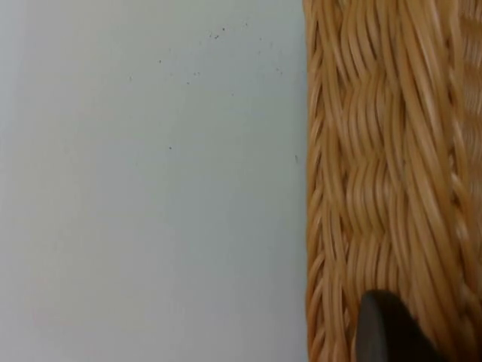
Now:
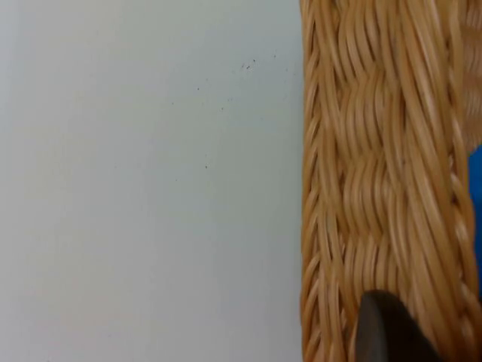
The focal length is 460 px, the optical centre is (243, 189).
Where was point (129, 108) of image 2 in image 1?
[81, 81]
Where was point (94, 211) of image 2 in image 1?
[42, 197]
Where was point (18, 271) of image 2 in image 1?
out of view
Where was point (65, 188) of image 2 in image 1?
[8, 172]
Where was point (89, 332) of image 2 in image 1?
[41, 331]
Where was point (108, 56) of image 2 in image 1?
[55, 20]
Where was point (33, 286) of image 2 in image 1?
out of view
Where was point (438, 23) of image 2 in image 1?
moved
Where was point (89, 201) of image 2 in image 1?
[37, 187]
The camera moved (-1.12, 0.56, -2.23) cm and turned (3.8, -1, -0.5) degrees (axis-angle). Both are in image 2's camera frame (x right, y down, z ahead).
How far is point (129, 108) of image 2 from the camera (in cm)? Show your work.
Same point in image 1: (81, 81)
Lens distortion: small
Without the rotation = (81, 81) rotated by (-3.8, 1, 0.5) degrees = (93, 112)
Disparity in x = 93 - 129 = -36 px
Pixels from centre = 93 - 243 = -150 px
Depth = (focal length · move right - pixels from centre · move ahead) / disparity = (460 · (-1.12) - (-150) · (-2.23)) / (-36) = (-515.2 - 334.5) / (-36) = -849.7 / (-36) = 23.6 cm
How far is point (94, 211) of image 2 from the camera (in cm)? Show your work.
Same point in image 1: (42, 197)
Lens distortion: small
Without the rotation = (42, 197) rotated by (-3.8, 1, 0.5) degrees = (51, 226)
Disparity in x = 51 - 94 = -43 px
Pixels from centre = 51 - 243 = -192 px
Depth = (focal length · move right - pixels from centre · move ahead) / disparity = (460 · (-1.12) - (-192) · (-2.23)) / (-43) = (-515.2 - 428.16) / (-43) = -943.36 / (-43) = 21.9 cm
